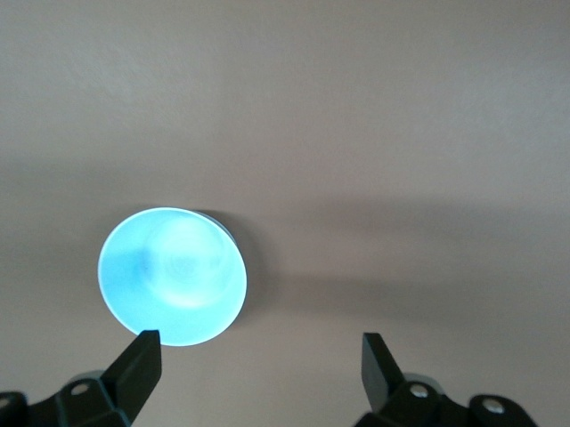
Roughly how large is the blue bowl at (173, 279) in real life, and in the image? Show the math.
True span ~ 11.8 cm
Opposite edges: (98, 276), (246, 276)
Span in the image = 246 - 98 = 148 px
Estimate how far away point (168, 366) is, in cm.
34.3
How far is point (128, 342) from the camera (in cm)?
33.8
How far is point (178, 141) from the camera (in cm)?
29.5
